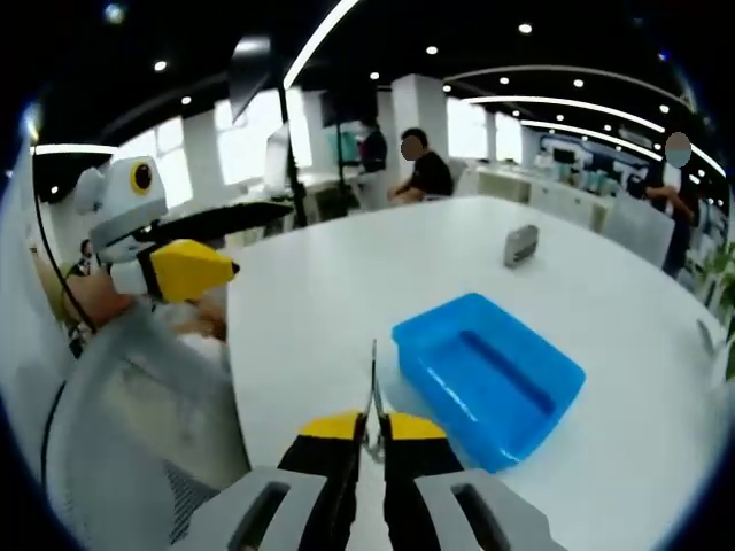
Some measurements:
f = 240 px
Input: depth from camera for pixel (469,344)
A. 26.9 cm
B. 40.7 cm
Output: A. 26.9 cm
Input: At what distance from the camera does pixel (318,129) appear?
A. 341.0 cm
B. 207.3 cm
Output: A. 341.0 cm
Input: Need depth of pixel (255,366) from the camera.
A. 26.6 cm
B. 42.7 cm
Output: A. 26.6 cm
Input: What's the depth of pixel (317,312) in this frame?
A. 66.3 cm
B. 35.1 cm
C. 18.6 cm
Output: B. 35.1 cm
